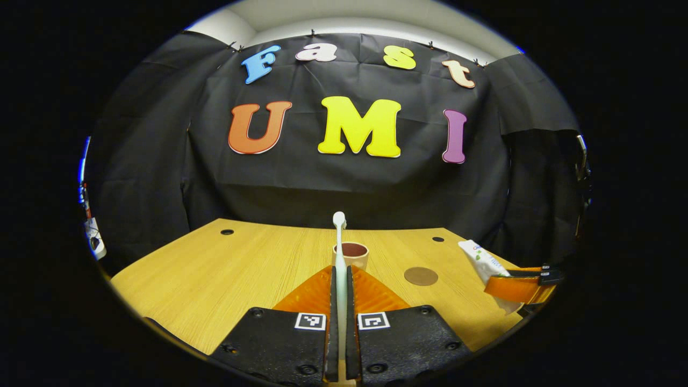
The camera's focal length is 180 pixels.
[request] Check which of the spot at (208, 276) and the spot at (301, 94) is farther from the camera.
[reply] The spot at (301, 94).
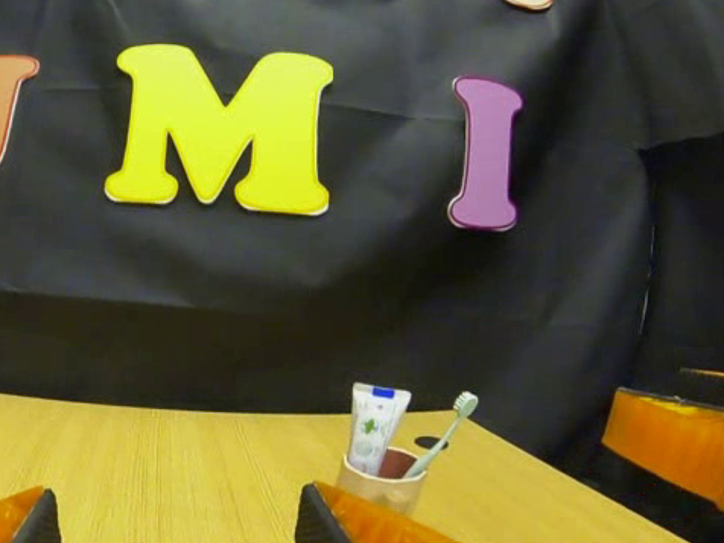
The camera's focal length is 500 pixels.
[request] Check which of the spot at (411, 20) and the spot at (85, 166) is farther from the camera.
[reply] The spot at (411, 20).
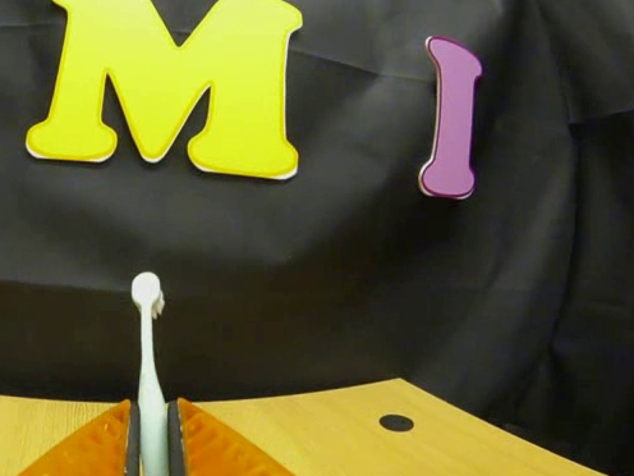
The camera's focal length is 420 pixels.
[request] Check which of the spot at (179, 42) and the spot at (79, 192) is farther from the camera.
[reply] The spot at (179, 42).
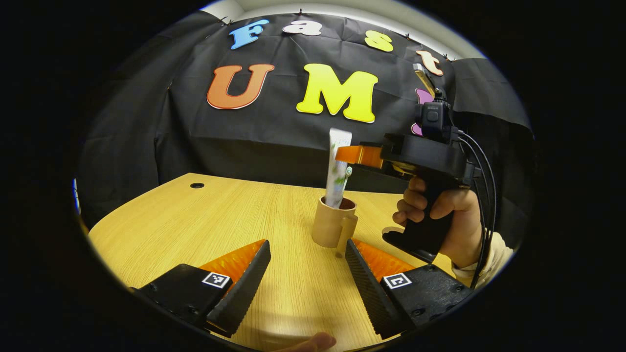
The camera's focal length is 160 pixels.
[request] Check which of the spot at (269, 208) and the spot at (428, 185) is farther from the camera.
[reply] The spot at (269, 208).
